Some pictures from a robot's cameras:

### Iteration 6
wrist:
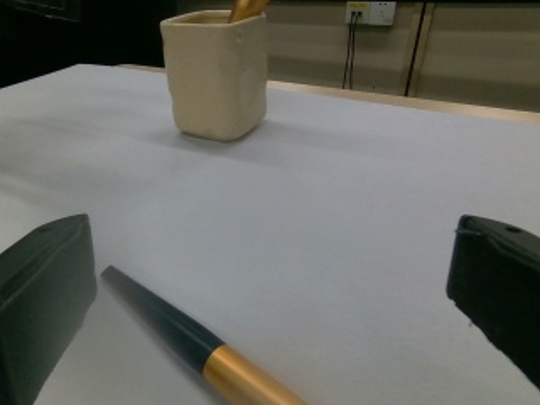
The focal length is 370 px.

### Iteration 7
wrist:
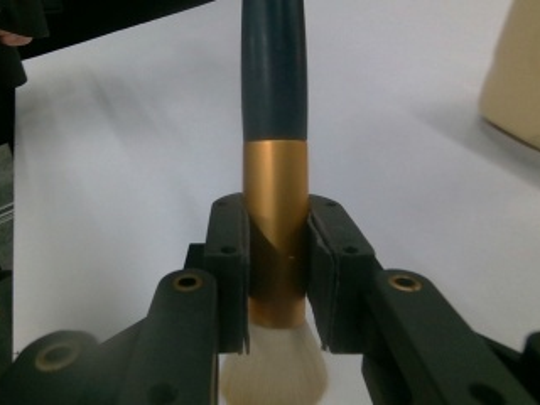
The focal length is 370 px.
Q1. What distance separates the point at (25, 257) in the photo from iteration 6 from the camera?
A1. 62 millimetres


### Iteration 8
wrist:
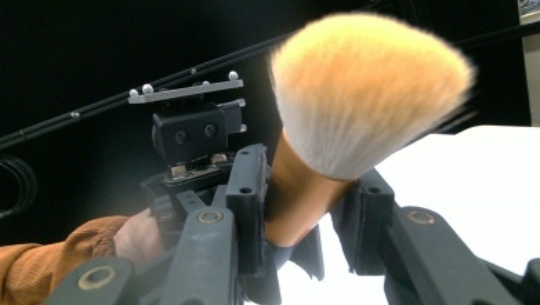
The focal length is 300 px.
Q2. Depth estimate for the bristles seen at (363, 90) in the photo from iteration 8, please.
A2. 59 millimetres

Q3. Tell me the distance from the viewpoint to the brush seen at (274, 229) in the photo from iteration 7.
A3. 78 millimetres

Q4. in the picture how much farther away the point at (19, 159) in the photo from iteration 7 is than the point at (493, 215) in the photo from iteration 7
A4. 85 millimetres

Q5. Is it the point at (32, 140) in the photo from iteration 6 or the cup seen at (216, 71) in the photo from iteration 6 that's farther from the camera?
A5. The point at (32, 140) in the photo from iteration 6

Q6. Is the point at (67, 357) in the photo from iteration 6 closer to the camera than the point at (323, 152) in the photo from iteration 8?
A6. No

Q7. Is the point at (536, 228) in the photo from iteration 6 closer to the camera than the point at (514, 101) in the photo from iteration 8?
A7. Yes

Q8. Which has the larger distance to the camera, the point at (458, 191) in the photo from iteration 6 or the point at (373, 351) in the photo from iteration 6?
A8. The point at (458, 191) in the photo from iteration 6

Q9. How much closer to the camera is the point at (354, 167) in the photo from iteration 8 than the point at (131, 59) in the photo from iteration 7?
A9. 325 millimetres

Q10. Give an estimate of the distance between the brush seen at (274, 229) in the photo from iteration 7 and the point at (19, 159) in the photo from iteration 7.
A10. 307 millimetres

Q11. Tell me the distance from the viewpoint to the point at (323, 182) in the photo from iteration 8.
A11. 77 millimetres

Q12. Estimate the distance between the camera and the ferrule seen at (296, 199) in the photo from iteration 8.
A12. 84 millimetres

